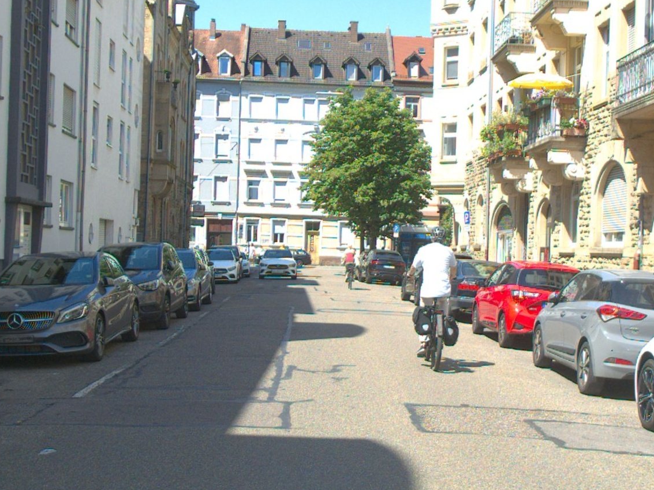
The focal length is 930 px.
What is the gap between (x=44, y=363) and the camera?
1273 centimetres

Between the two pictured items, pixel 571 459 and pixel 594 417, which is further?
pixel 594 417

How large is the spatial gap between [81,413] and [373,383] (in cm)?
360

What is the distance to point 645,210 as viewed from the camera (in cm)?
2104

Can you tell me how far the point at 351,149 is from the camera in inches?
2140

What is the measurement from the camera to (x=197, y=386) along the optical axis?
34.2 ft

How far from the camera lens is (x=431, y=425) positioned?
828 centimetres

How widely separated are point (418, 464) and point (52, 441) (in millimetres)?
2896

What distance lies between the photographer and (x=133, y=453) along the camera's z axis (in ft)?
22.6

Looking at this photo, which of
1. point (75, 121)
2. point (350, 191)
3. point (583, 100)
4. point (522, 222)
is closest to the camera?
point (583, 100)

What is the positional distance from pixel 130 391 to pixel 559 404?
4581 mm

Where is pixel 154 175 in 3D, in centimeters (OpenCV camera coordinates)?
(-857, -328, 4636)

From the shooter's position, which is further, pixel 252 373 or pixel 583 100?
pixel 583 100

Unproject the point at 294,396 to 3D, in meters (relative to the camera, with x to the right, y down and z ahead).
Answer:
(-0.34, 1.53, 9.88)

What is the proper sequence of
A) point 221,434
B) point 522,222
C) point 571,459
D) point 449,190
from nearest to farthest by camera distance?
point 571,459 < point 221,434 < point 522,222 < point 449,190

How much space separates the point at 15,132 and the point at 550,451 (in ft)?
61.0

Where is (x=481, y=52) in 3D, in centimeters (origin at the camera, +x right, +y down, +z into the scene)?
(670, -797, 4050)

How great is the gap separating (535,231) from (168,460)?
25.3m

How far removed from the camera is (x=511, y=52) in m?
31.2

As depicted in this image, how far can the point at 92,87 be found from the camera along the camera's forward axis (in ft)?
105

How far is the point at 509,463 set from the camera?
6.75 meters

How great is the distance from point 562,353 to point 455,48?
33653 mm

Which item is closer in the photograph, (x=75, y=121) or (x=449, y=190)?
(x=75, y=121)
